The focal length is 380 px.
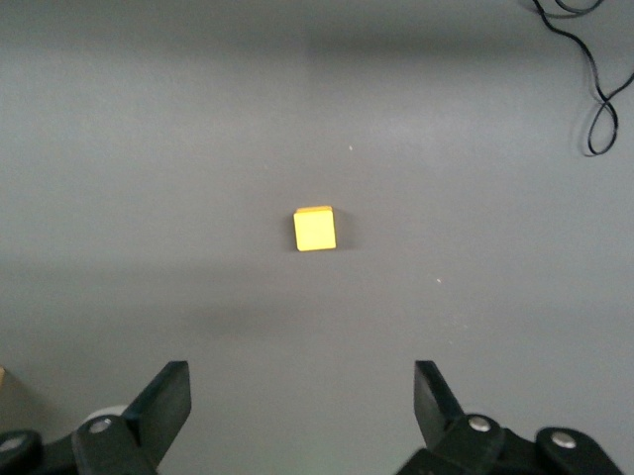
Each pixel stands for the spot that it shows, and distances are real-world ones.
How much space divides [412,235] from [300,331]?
0.224 metres

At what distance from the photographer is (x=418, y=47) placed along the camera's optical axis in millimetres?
509

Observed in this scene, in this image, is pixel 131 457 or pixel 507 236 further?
pixel 507 236

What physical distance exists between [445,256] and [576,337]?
0.246m

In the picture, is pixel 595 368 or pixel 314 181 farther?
pixel 595 368

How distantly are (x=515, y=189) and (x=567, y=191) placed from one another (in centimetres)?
7.4

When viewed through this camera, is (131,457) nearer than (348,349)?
Yes

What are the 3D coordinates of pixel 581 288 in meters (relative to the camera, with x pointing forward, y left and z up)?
(0.569, -0.392, -0.074)

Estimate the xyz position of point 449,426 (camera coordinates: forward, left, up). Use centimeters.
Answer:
(11.1, -3.8, -5.5)

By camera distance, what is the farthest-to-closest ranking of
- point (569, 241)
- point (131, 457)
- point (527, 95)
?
point (569, 241)
point (527, 95)
point (131, 457)

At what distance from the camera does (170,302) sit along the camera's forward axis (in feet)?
1.923

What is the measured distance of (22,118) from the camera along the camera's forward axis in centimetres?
53.7

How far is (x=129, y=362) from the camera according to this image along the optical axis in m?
0.608

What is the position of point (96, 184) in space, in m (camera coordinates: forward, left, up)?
(0.553, 0.324, 0.079)

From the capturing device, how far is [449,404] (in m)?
0.116

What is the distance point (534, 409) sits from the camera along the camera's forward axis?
611mm

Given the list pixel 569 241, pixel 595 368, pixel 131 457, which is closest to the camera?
pixel 131 457

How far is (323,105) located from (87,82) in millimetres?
328

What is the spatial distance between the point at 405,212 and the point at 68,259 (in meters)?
0.510

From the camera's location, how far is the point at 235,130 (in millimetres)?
534

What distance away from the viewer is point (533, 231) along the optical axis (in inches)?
21.80

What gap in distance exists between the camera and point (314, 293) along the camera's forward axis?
1.901ft

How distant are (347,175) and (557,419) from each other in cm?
51.9
